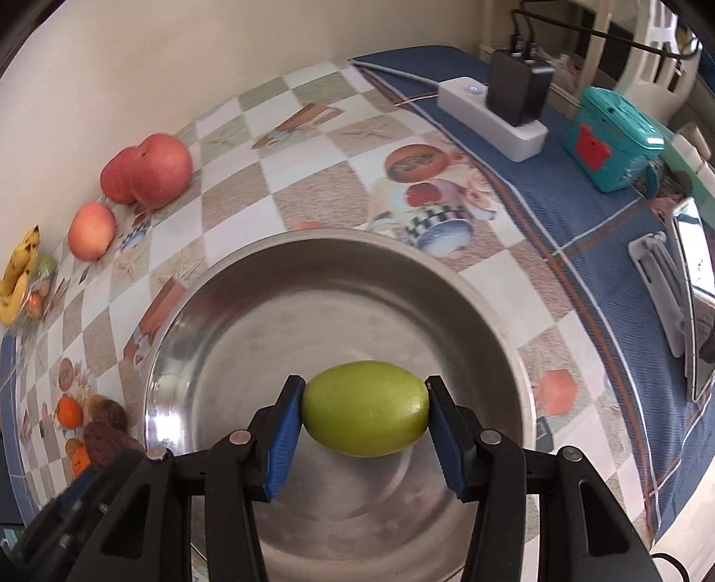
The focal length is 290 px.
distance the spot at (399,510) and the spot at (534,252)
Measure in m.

0.189 m

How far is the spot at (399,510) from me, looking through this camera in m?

0.129 m

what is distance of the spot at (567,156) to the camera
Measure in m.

0.213 m

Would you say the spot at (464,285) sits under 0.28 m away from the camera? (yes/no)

yes

